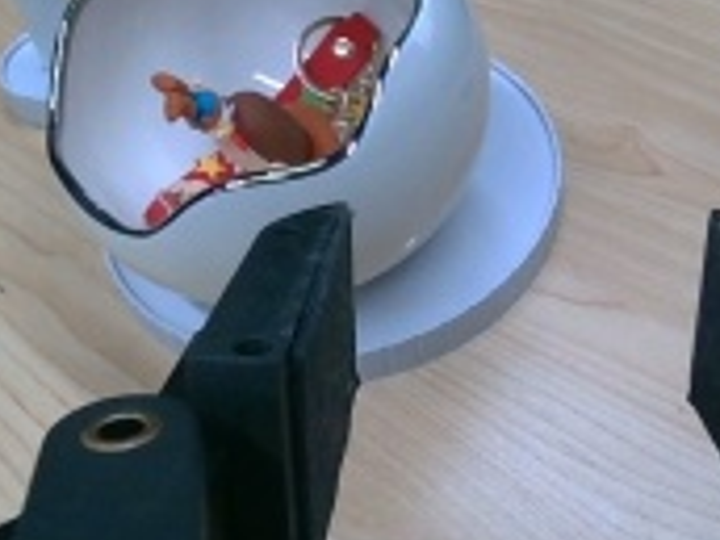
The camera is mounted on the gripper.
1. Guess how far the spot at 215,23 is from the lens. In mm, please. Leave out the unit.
323
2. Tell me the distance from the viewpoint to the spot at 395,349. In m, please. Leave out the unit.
0.284
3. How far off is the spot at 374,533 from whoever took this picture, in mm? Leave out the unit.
259
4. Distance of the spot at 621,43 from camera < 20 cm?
Nope
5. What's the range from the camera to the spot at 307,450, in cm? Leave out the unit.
7.9
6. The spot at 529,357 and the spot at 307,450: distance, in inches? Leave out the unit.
8.5
